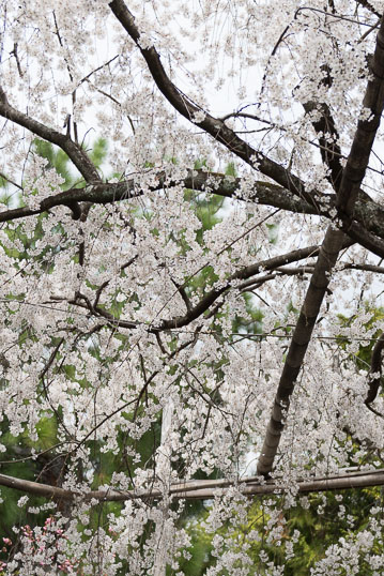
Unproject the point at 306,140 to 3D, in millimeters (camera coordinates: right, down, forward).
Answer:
(591, -752, 5415)

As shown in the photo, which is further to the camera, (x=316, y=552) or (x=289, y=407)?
(x=316, y=552)

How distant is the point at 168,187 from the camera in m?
5.94

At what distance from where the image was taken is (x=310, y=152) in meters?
5.67

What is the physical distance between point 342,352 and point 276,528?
116 inches

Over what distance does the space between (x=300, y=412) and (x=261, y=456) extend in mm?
663

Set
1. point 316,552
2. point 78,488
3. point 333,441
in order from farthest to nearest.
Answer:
point 316,552
point 333,441
point 78,488

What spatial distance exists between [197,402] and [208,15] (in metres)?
3.14

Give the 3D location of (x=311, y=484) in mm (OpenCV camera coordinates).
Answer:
(820, 1341, 6951)

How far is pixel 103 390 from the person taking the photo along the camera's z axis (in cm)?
772

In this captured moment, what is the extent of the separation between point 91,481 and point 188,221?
6.26ft

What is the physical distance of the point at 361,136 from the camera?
4.30 m

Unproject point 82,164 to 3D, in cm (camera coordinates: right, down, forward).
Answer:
(-61, -68, 584)

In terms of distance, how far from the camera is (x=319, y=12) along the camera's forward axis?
493cm

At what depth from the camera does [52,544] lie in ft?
28.0

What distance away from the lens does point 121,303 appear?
28.0 feet

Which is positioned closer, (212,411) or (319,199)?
(319,199)

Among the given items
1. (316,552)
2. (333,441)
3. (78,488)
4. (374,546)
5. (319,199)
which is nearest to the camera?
(319,199)

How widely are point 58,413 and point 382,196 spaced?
3181 millimetres

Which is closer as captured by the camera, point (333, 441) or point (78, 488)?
point (78, 488)

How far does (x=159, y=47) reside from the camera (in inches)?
219

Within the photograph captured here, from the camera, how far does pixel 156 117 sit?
5797mm

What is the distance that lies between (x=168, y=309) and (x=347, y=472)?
7.26 feet
